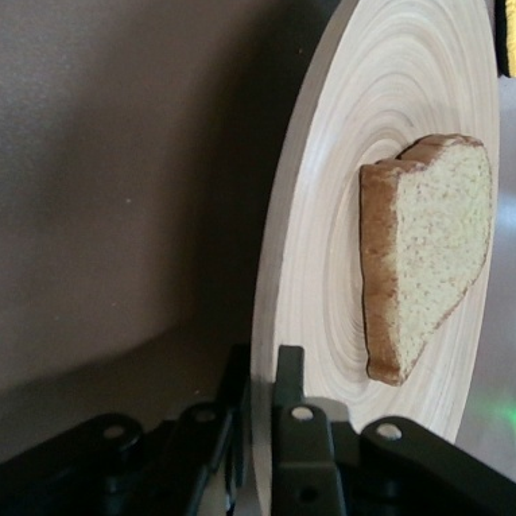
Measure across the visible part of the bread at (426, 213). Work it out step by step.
Actual size ~ 11.1 cm
Opposite edges: (426, 138), (426, 342)
Size in pixels = 342 - 138 = 204 px
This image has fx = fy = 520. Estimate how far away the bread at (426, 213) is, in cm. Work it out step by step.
Depth = focal length * actual size / size in pixels = 520 * 11.1 / 204 = 28.3 cm
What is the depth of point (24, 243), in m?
0.131
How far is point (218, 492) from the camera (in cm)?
10.8
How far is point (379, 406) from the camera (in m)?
0.276
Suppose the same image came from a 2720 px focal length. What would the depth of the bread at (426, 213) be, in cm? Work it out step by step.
Depth = focal length * actual size / size in pixels = 2720 * 11.1 / 204 = 148.0 cm
